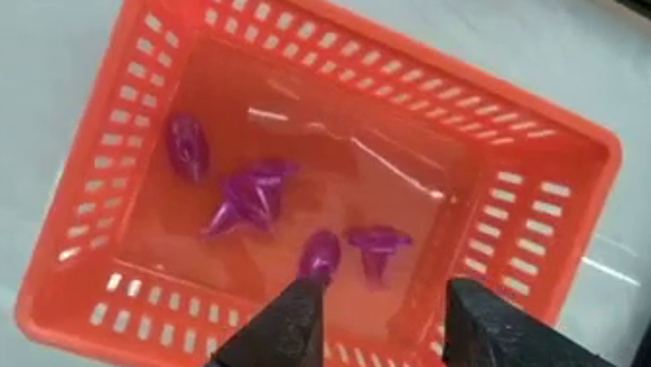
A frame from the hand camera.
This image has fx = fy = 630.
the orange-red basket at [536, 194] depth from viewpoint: 21.8 centimeters
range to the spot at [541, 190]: 21.7 centimeters
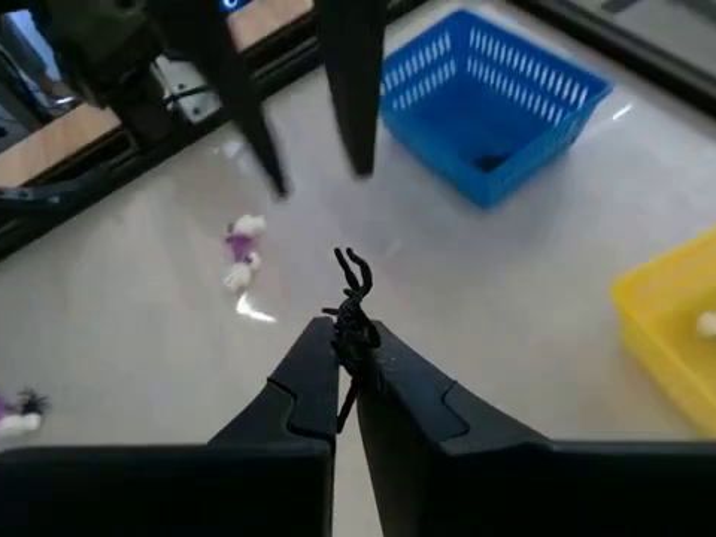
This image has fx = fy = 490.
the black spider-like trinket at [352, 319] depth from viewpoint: 10.4 centimeters
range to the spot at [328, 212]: 40.6 centimeters
